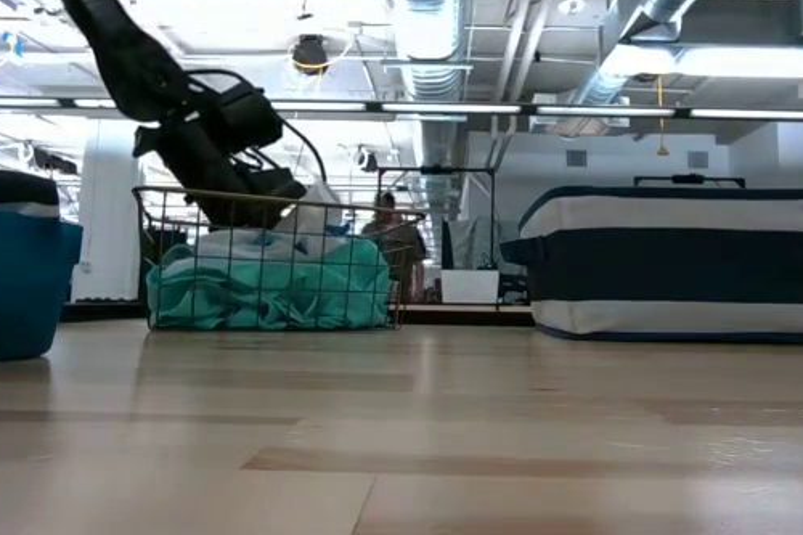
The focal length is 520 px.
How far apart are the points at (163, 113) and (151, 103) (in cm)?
1.3
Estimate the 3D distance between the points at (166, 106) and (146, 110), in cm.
1.9
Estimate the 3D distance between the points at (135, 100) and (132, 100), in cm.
0.6
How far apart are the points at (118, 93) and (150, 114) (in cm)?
3.6
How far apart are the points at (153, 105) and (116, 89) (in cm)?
4.0
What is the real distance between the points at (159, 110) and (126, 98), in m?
0.03
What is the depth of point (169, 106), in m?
0.53
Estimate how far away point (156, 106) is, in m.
0.52
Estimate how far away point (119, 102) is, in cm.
52.8
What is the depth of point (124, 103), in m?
0.52
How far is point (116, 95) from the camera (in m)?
0.53
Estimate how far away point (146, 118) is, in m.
0.54
